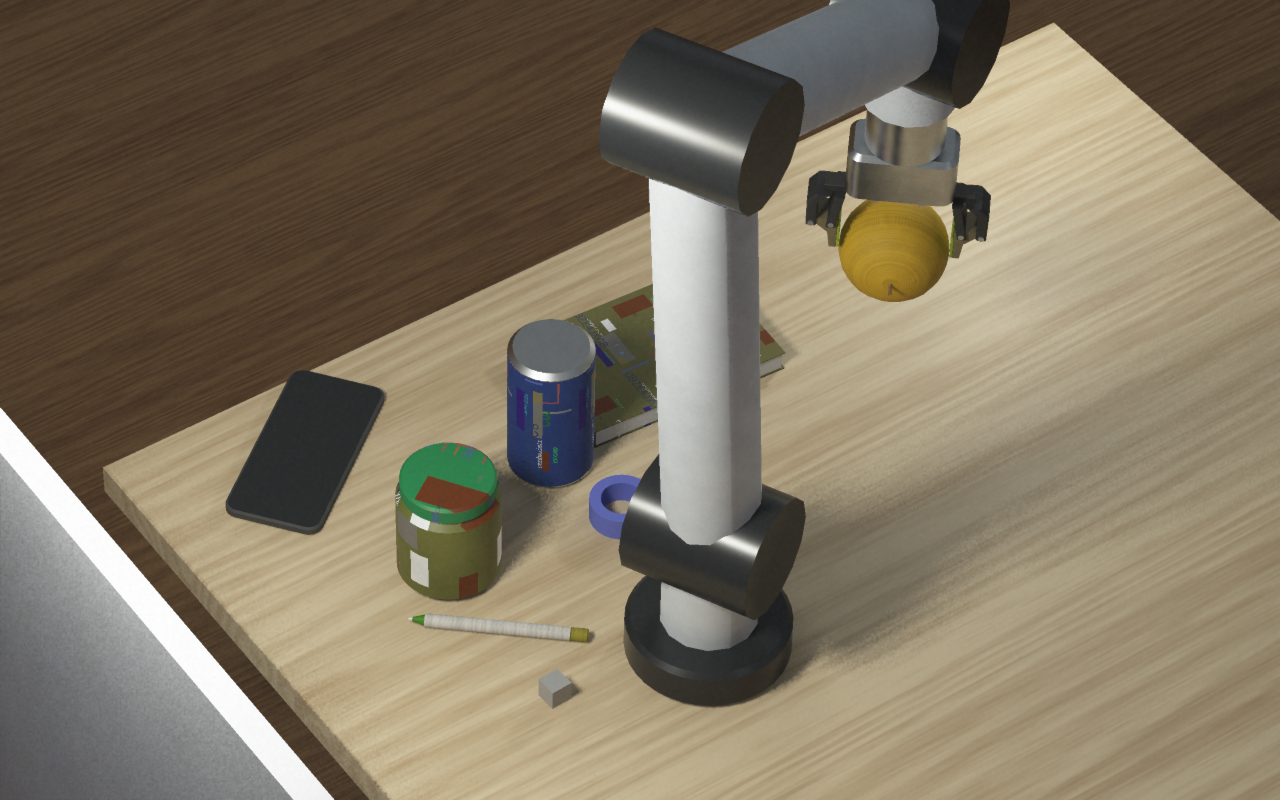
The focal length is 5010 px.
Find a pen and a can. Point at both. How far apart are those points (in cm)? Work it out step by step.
Pen: pixel (502, 627), depth: about 368.5 cm
Can: pixel (550, 402), depth: about 372.7 cm
Gap in the image plane: about 16.9 cm
Depth gap = 372.7 - 368.5 = 4.2 cm
Straight-line distance = sqrt(gap in the image plane^2 + depth gap^2) = sqrt(16.9^2 + 4.2^2) = 17.4 cm
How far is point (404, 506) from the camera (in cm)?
367.0
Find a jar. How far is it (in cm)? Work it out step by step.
Position in the image: (448, 521)
Opposite edges: (448, 443), (448, 599)
Span in the image = 599 - 443 = 156 px
Real span: about 11.6 cm
Distance from the camera = focal length * real span / span in the image = 5010 * 11.6 / 156 = 372.5 cm
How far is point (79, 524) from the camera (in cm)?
315.1
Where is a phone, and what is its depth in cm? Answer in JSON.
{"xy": [305, 452], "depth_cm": 380.8}
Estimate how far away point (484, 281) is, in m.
4.97
